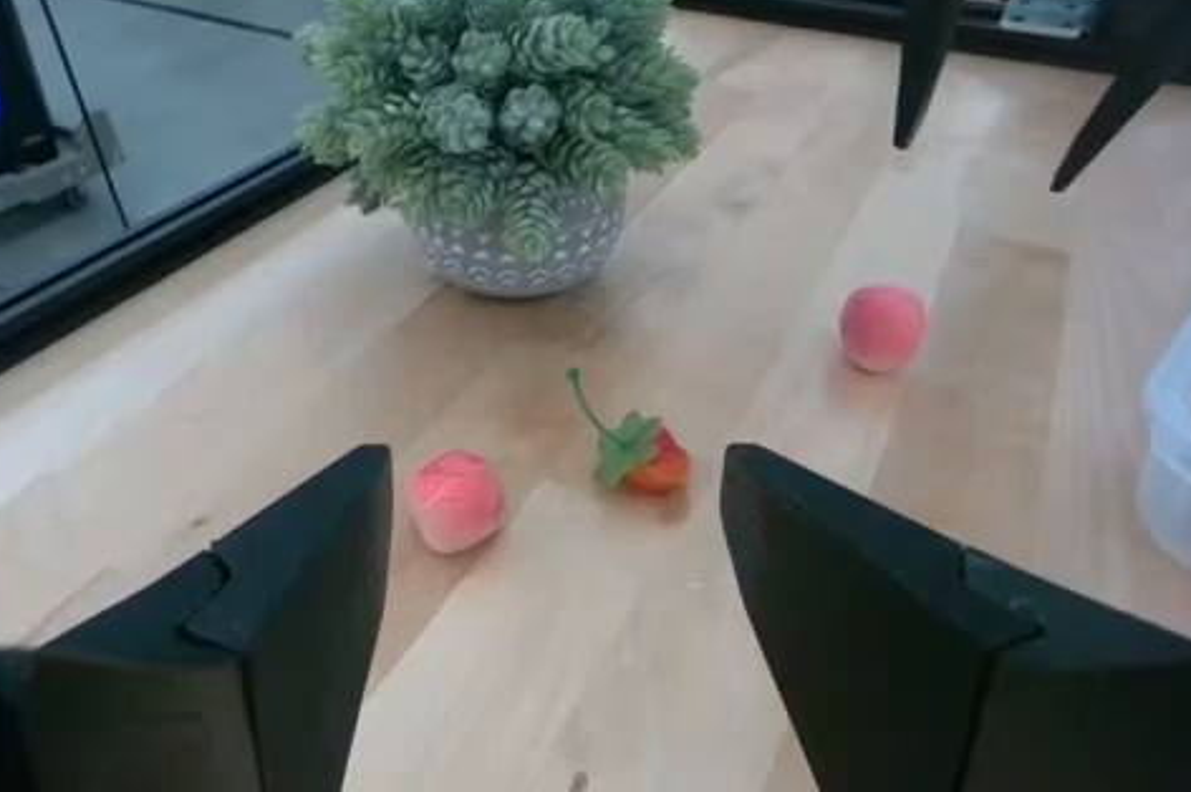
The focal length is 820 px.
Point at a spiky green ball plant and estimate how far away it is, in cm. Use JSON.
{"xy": [493, 59], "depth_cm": 26.7}
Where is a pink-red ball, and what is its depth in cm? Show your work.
Location: (884, 311)
Endpoints: (883, 286), (883, 372)
Apparent size = 372 - 286 = 86 px
Physical size ≈ 3.2 cm
Distance = focal length × physical size / apparent size = 820 × 3.2 / 86 = 30.5 cm
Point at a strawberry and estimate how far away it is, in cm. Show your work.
Location: (644, 462)
Endpoints: (597, 478), (637, 411)
Apparent size = √((637 - 597)² + (478 - 411)²) = 78 px
Physical size ≈ 2.5 cm
Distance = focal length × physical size / apparent size = 820 × 2.5 / 78 = 26.3 cm
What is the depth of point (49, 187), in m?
2.01
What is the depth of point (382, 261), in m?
0.38
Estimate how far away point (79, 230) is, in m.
1.98
